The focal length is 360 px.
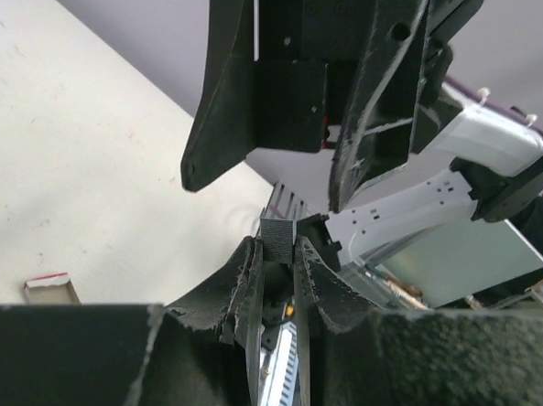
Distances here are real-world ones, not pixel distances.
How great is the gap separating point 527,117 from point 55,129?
0.584m

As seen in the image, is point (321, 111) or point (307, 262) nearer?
point (307, 262)

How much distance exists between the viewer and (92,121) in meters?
0.530

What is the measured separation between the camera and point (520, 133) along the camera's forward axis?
1.226 ft

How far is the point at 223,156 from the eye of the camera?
0.170 m

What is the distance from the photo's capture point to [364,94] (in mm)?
135

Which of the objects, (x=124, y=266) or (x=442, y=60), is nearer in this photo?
(x=442, y=60)

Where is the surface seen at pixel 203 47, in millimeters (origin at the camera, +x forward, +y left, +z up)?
(692, 131, 302)

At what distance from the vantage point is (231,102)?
168mm

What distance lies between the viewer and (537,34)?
0.574 m

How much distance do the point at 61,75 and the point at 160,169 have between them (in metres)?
0.204

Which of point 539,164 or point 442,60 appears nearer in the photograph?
point 442,60

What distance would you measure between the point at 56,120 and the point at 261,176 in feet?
1.396

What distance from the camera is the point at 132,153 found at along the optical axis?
546mm

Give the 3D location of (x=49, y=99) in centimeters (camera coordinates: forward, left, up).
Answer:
(50.0, 30.8, 14.5)

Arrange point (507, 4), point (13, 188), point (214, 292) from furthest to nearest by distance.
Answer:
point (507, 4)
point (13, 188)
point (214, 292)

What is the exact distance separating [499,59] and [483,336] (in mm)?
730

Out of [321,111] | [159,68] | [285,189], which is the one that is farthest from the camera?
[285,189]

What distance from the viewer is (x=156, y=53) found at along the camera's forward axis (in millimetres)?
710

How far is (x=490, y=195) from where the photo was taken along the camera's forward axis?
43.5 cm

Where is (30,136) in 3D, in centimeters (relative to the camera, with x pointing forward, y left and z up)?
(44.1, 29.5, 8.1)

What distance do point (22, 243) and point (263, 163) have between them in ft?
1.671

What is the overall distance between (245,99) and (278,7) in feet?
0.179
